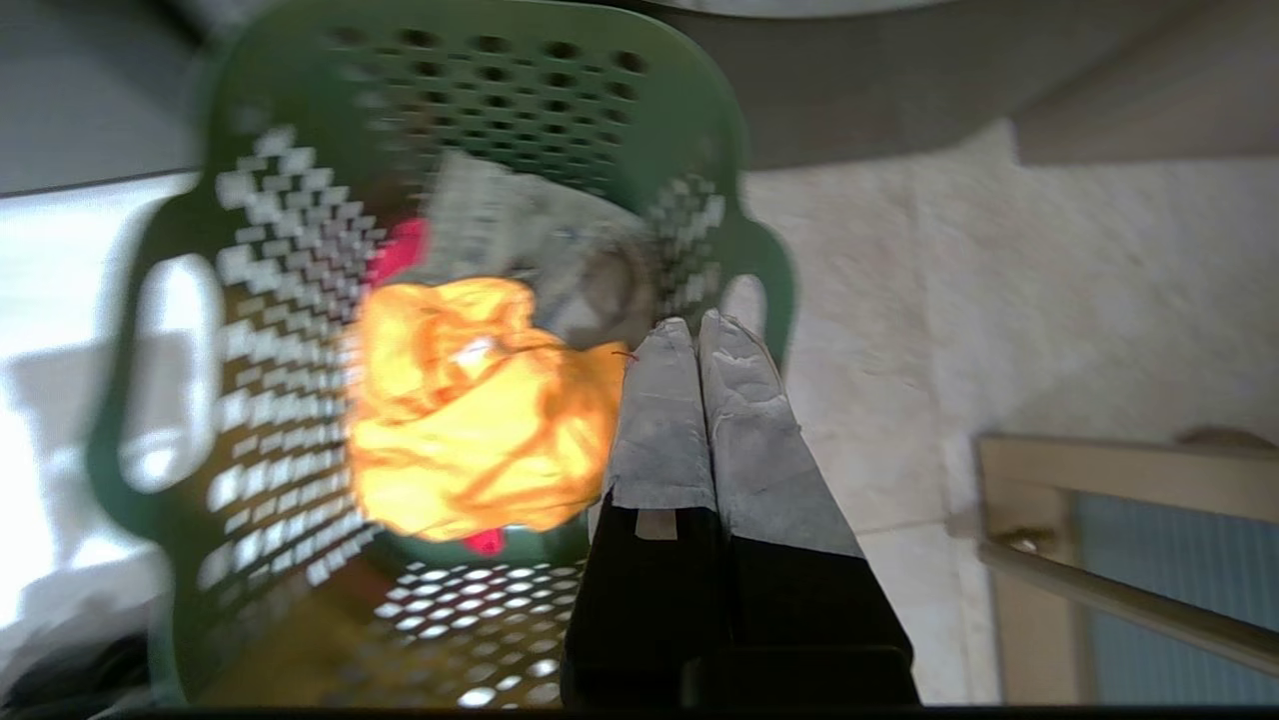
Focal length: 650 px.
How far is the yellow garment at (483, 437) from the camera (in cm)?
47.4
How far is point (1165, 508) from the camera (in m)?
0.494
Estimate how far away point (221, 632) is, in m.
0.346
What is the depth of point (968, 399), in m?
0.712
